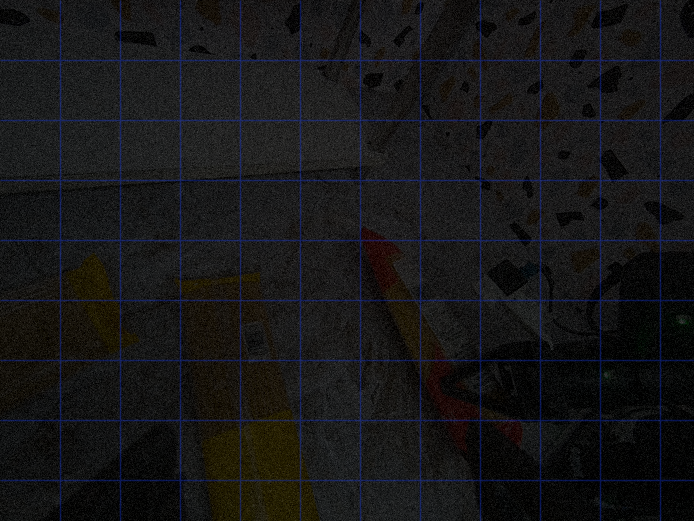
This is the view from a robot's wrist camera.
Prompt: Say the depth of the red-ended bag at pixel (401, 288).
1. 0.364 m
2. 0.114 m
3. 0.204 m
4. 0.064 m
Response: 1. 0.364 m

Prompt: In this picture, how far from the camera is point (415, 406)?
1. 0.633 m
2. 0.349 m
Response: 2. 0.349 m

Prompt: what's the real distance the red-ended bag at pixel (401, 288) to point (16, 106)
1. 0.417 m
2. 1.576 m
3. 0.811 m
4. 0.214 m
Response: 1. 0.417 m

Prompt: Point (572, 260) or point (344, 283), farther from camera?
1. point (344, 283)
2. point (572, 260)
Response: 2. point (572, 260)

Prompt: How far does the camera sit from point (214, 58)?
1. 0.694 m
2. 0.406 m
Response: 2. 0.406 m

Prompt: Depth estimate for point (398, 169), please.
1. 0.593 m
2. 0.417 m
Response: 1. 0.593 m

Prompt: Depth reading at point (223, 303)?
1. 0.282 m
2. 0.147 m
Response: 1. 0.282 m

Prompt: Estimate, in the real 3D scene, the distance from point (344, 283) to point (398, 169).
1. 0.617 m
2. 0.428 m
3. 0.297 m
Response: 3. 0.297 m

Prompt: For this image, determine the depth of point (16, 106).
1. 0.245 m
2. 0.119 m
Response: 1. 0.245 m

